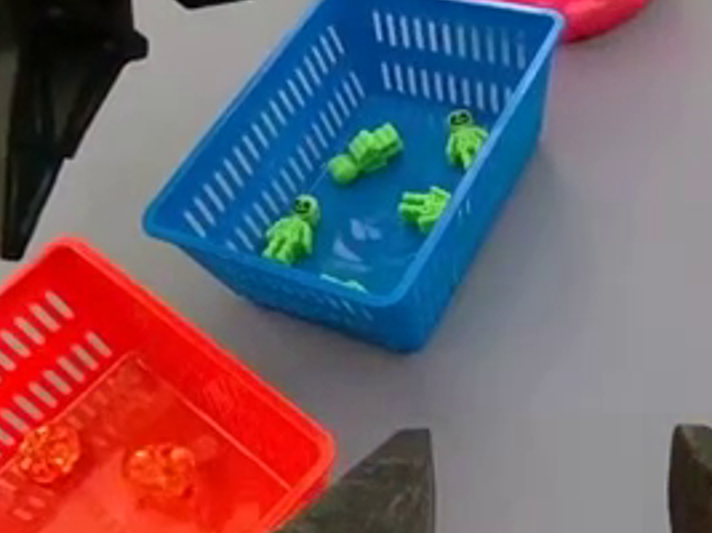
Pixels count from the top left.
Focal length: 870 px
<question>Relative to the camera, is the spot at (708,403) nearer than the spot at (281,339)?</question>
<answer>yep</answer>
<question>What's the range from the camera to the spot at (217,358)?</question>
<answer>286 mm</answer>
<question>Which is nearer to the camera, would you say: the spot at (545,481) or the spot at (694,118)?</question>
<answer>the spot at (545,481)</answer>
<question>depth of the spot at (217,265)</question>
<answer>331 mm</answer>
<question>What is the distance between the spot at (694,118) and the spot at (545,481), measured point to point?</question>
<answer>182 mm</answer>
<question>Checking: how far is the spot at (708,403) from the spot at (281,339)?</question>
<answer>167 mm</answer>
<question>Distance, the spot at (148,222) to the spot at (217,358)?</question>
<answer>70 mm</answer>
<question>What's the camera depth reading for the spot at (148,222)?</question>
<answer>330 mm</answer>
